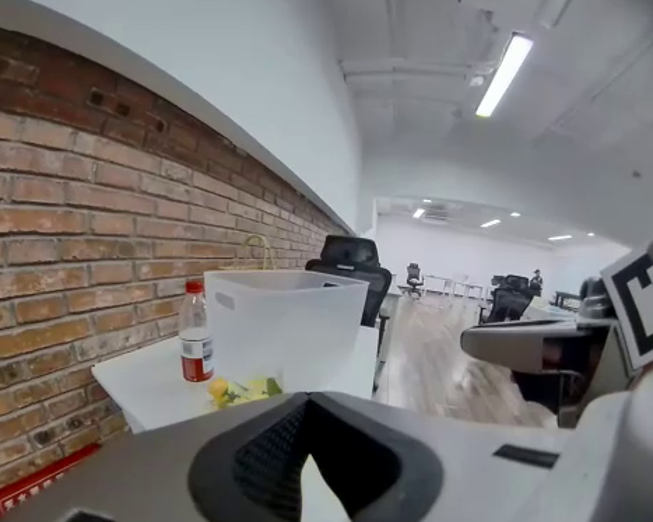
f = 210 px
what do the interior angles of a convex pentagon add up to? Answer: They add up to 540 degrees.
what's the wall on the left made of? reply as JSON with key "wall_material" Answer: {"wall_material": "brick"}
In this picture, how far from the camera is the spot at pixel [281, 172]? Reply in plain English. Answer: The picture puts the spot at pixel [281, 172] at a depth of 38.0 inches.
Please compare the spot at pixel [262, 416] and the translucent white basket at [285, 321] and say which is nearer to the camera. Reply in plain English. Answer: For the spot at pixel [262, 416] versus the translucent white basket at [285, 321], closer to the camera is the spot at pixel [262, 416].
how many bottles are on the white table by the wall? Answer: just one
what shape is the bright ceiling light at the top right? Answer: It's a long, thin rectangle.
